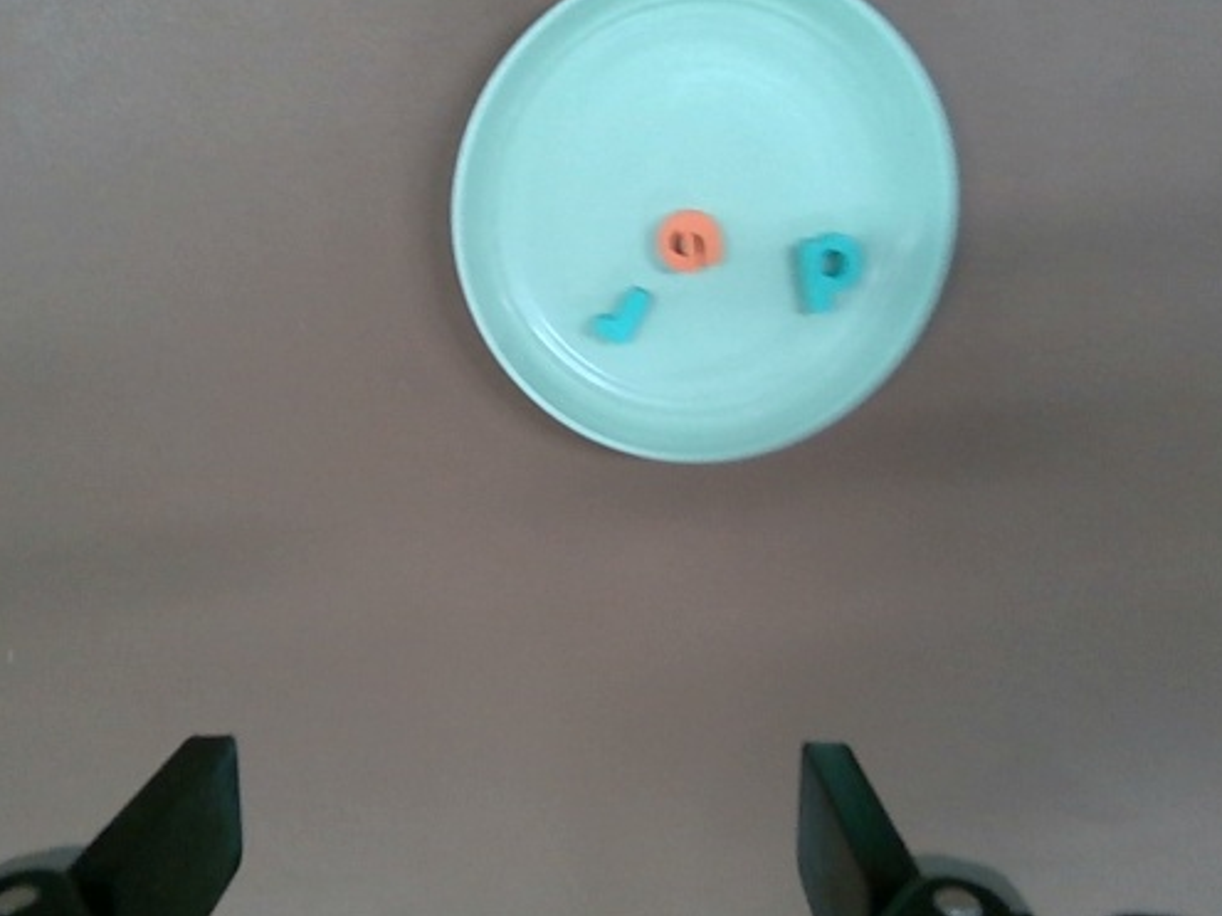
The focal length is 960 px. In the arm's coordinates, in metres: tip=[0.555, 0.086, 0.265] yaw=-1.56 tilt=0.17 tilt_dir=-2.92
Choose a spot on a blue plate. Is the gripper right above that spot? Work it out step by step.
Blue plate: pixel (724, 85)
Spot straight below the gripper: (537, 401)
Offset right in the picture: about 0.077 m
Offset up in the picture: about 0.124 m
Picture right, in the arm's axes = (cos(yaw), sin(yaw)) = (cos(-1.56), sin(-1.56)) = (0.011, -1.000)
Picture up, in the arm's axes = (-sin(yaw), cos(yaw)) = (1.000, 0.011)
Move = offset right * picture right + offset up * picture up = 0.077 * (0.011, -1.000) + 0.124 * (1.000, 0.011) = (0.125, -0.076) m
Goal = tip + move = (0.555, 0.086) + (0.125, -0.076) = (0.680, 0.010) m
Length of the move = sqrt(0.125^2 + (-0.076)^2) = 0.146 m
Lined up (within 0.02 m)? 0.146 >= 0.02, so no
